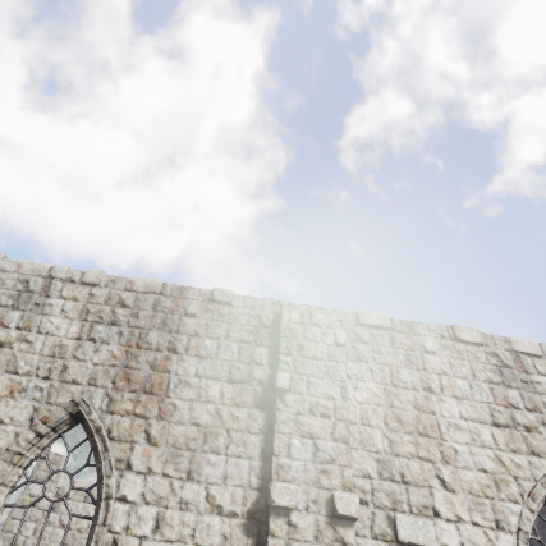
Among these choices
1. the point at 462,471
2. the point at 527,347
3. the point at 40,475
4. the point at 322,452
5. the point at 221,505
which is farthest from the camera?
the point at 40,475

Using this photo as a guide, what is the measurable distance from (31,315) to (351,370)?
647cm

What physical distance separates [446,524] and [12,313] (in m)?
8.60

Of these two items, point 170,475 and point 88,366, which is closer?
point 170,475

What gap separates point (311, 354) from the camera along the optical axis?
809 cm

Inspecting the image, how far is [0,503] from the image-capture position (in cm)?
642

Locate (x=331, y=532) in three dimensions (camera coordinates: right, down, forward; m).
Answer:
(0.82, 3.80, 6.38)

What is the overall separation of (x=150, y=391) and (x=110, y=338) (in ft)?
4.54

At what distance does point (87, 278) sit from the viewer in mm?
8563

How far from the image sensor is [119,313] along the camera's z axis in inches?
325

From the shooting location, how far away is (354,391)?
26.4 ft

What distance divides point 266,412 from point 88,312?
13.3ft

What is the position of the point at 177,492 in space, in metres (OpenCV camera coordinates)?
(-1.55, 3.46, 6.62)

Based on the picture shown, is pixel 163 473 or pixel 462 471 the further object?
pixel 462 471

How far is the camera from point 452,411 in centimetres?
815

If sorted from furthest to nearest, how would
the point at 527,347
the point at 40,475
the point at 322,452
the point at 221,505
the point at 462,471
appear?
the point at 40,475 → the point at 527,347 → the point at 462,471 → the point at 322,452 → the point at 221,505

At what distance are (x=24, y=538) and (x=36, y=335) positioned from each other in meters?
10.3

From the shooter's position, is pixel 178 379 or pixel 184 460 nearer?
pixel 184 460

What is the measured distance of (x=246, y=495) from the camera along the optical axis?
6.74 m

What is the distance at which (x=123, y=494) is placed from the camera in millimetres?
6488

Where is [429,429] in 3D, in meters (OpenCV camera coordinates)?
(2.78, 2.81, 7.87)

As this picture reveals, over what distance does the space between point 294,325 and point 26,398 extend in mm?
5099

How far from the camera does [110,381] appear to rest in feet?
24.4
